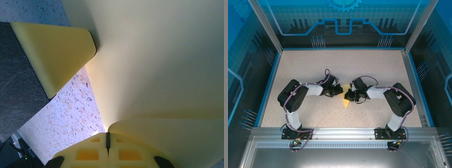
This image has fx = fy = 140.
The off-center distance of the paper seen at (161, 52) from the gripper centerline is 0.022 m to the right.
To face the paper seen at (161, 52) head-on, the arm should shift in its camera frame up.
